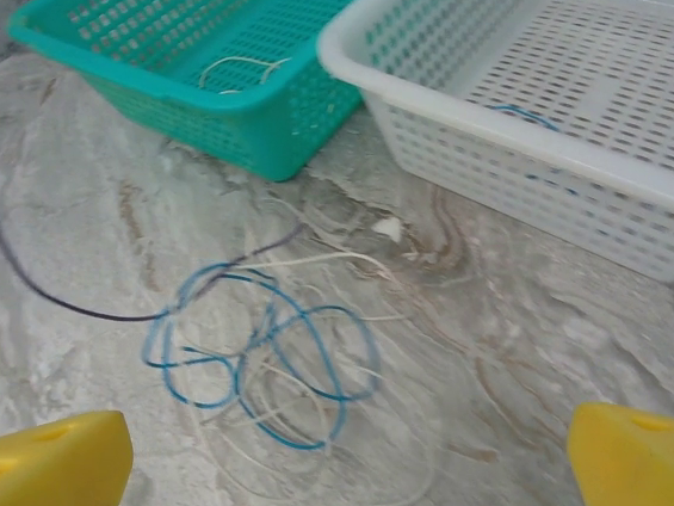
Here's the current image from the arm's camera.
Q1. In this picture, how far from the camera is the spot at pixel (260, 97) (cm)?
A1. 24.6 centimetres.

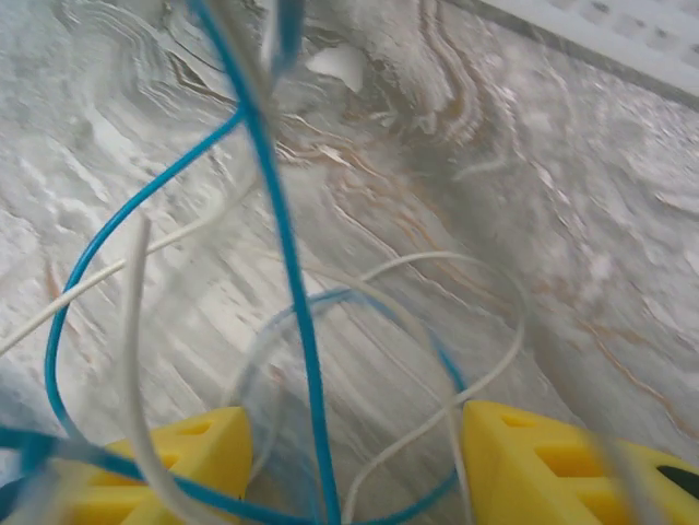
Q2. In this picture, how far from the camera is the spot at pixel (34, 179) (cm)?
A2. 12.6 centimetres.

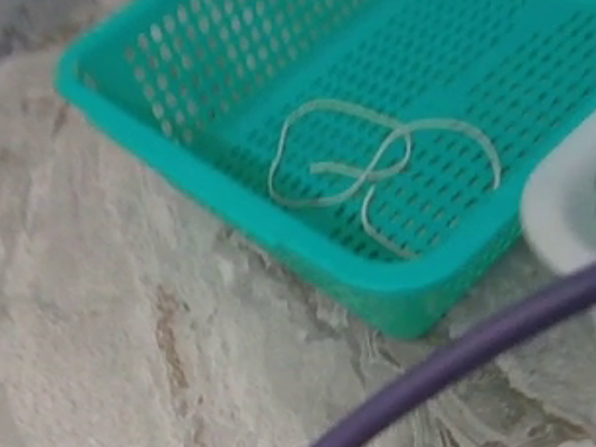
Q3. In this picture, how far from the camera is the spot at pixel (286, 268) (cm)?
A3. 43.1 centimetres.

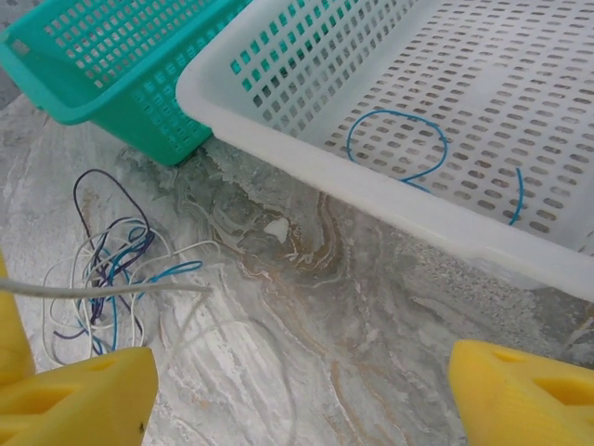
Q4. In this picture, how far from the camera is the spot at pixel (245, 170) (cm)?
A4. 31.8 centimetres.

